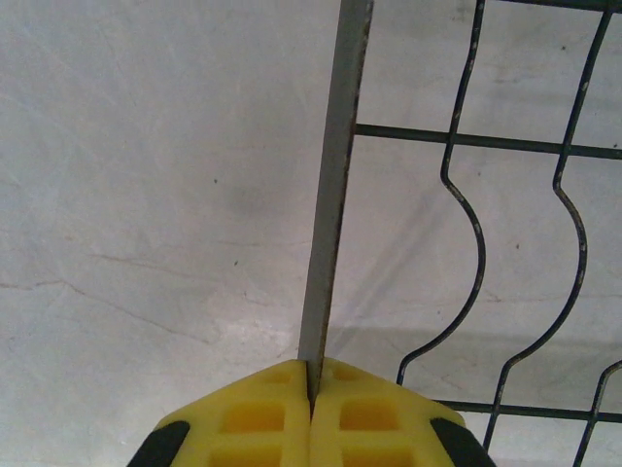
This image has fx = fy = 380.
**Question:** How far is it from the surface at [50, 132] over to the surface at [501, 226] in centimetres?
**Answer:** 15.9 centimetres

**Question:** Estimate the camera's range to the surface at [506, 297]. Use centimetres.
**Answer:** 14.6 centimetres

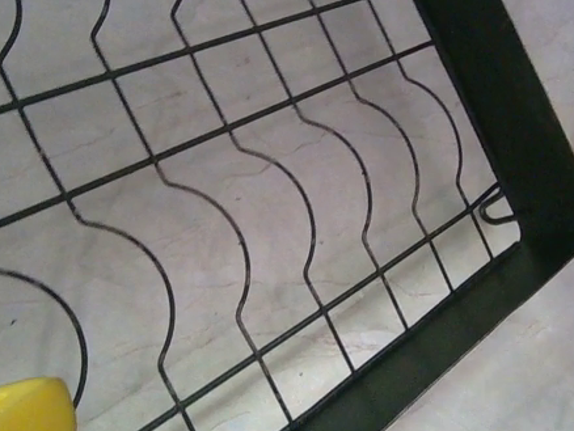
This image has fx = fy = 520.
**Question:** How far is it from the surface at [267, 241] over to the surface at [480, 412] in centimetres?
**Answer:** 15.7 centimetres

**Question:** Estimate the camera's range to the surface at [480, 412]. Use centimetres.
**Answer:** 28.2 centimetres

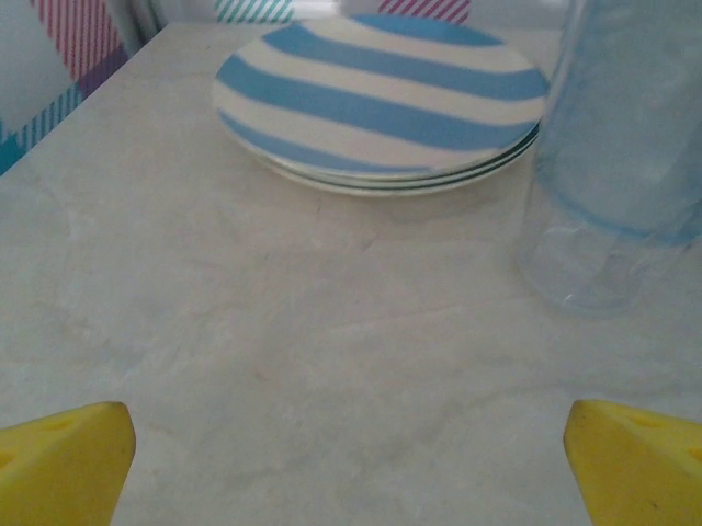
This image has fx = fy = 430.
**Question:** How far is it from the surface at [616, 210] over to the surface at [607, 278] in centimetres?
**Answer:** 4.2 centimetres

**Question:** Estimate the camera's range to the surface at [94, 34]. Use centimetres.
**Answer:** 42.2 centimetres

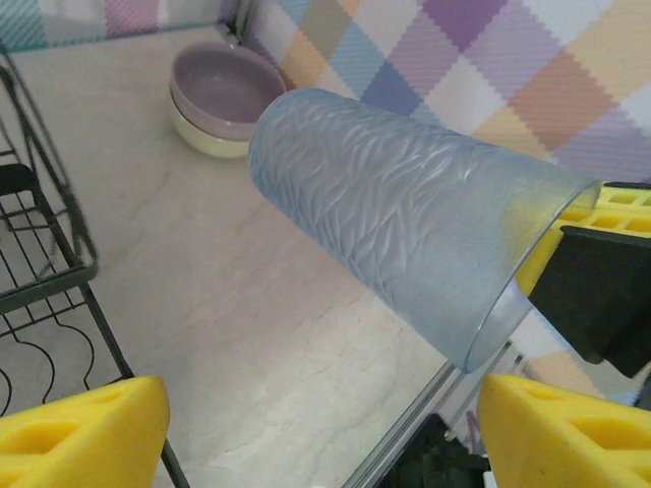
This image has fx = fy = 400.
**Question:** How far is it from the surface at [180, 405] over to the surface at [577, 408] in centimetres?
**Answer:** 43.8 centimetres

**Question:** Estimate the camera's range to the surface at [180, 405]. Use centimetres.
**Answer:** 43.4 centimetres

